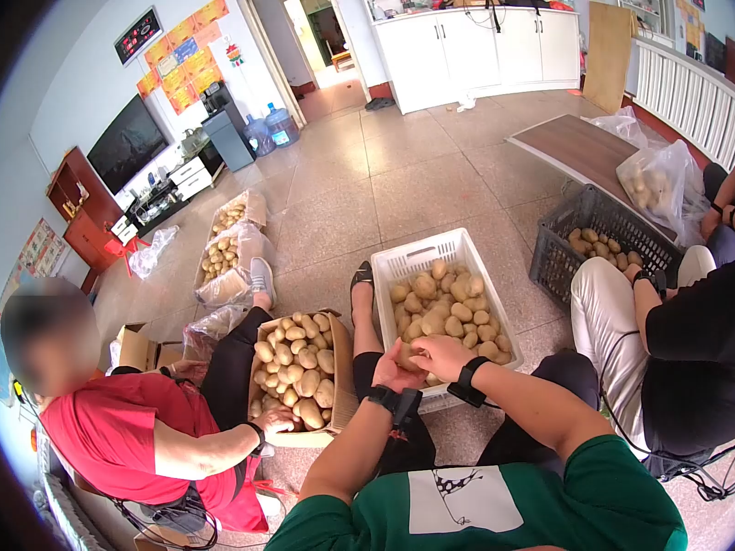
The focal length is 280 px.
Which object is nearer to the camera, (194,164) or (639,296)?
(639,296)

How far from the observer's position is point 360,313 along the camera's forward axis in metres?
0.972

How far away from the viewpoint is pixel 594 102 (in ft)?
6.439

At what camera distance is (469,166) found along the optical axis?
5.154 ft

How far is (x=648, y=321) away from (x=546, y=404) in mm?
272

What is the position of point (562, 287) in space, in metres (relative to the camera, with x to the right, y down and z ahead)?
(0.676, 0.046, 0.820)

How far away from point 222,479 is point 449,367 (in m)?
0.628

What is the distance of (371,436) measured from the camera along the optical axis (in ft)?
1.341

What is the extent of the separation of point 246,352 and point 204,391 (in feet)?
0.659

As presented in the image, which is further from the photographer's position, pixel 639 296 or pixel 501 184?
pixel 501 184

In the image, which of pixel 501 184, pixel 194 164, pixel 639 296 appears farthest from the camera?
pixel 194 164

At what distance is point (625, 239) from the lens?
2.404 feet

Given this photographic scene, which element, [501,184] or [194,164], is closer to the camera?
[501,184]

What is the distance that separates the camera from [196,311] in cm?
167.1

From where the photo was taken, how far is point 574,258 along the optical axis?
0.689 metres

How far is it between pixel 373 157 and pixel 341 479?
2068 millimetres

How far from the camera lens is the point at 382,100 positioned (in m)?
2.831

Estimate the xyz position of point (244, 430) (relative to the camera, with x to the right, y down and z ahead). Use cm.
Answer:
(-31.5, 38.4, 58.4)

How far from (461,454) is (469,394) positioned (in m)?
0.455

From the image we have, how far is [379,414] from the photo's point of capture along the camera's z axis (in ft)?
1.440

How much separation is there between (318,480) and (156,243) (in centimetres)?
330.6

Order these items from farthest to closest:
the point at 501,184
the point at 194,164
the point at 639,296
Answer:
the point at 194,164
the point at 501,184
the point at 639,296

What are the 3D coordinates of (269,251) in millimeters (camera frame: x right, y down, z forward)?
(-561, -131, 1543)
